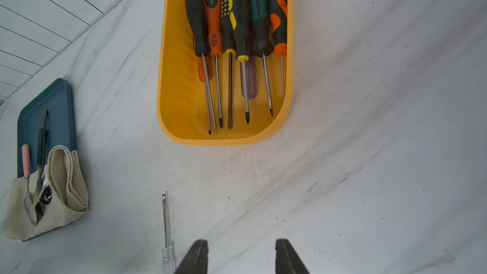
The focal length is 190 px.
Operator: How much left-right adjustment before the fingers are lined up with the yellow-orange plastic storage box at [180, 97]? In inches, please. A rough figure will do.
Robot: Looks like 3 in to the left.
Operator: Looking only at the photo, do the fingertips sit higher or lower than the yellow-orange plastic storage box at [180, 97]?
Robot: In the photo, the fingertips appear lower than the yellow-orange plastic storage box at [180, 97].
